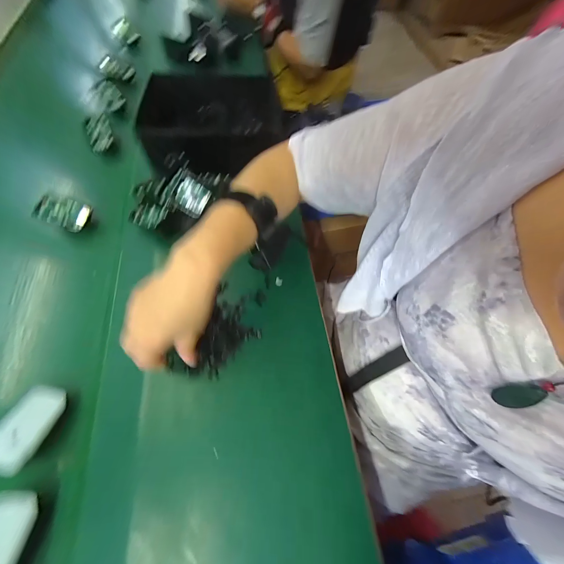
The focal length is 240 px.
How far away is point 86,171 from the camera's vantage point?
1322 millimetres

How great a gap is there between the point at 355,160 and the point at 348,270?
2.746 feet

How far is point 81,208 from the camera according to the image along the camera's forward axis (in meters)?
0.389

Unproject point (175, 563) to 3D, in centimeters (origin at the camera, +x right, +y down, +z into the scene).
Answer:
(-10.3, 27.4, 23.5)

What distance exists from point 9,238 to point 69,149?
0.598m

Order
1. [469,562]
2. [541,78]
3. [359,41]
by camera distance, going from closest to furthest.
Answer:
1. [541,78]
2. [469,562]
3. [359,41]

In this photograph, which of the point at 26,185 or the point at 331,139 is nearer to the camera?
the point at 331,139

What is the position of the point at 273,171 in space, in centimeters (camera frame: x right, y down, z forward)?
(-1.1, -13.1, 28.8)

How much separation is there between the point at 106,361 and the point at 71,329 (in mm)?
69

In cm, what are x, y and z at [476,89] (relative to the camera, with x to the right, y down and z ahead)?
(12.4, -12.3, 15.4)

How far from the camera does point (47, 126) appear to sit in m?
1.139

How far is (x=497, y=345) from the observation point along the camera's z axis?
0.567 ft

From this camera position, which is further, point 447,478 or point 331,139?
point 447,478

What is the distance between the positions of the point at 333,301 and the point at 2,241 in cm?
181.8

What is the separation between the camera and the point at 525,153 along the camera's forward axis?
142 mm

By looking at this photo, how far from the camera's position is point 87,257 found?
378 mm

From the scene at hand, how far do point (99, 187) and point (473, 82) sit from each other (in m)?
1.742

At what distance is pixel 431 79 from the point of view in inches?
7.34

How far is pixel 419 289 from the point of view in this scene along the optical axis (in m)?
0.229

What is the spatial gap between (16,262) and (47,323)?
59.55 inches

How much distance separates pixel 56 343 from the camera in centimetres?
34.5

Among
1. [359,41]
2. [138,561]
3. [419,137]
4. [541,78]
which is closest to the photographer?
[541,78]

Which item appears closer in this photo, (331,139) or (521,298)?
(521,298)
